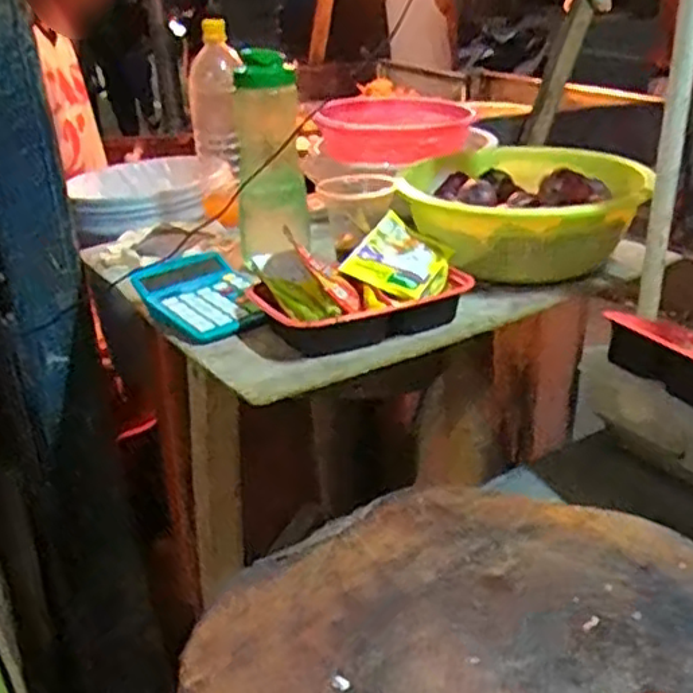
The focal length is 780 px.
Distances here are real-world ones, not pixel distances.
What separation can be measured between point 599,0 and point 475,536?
1.036 m

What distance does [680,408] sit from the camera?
0.709 metres

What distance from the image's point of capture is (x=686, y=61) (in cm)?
75.9

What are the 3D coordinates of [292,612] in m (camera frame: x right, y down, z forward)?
(-0.036, 0.177, 0.522)

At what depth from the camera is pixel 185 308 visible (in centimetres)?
84.2

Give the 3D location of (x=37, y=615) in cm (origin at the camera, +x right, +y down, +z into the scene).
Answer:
(-46.7, 40.6, 118.0)

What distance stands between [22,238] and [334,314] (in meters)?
0.511

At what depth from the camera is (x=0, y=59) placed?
938mm

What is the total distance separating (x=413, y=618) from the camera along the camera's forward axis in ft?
1.713

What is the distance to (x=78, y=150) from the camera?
71.06 inches

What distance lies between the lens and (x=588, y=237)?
848 millimetres

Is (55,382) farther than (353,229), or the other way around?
(55,382)

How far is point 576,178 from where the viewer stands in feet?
2.802

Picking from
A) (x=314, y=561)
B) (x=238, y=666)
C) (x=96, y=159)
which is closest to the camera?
(x=238, y=666)

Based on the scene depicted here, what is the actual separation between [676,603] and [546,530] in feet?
0.341

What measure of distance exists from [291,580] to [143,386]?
1.064m

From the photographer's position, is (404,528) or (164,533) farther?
(164,533)

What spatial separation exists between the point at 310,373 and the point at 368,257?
16.3 centimetres

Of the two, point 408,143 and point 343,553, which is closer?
point 343,553

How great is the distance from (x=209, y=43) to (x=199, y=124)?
121 millimetres

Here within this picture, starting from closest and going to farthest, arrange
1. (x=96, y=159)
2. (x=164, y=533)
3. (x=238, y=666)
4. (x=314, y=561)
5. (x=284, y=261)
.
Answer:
(x=238, y=666) < (x=314, y=561) < (x=284, y=261) < (x=164, y=533) < (x=96, y=159)

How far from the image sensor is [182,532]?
1311 mm

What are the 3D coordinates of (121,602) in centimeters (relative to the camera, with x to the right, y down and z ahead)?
(-37.5, 42.6, 130.5)
